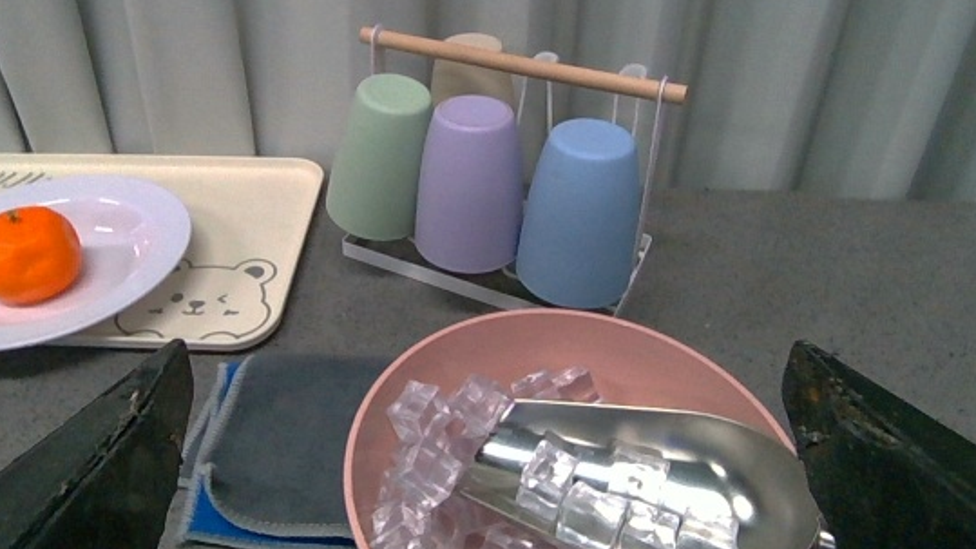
Q: As viewed from the wrist camera, by how much is the scoop at pixel [593, 479] above or below the gripper's line?
A: 0.195 metres down
Q: Is the scoop at pixel [593, 479] to your left, gripper-wise? True or false?
A: false
Q: How far forward of the tool tip is the scoop at pixel [593, 479], along the tool axis?
A: 0.136 metres
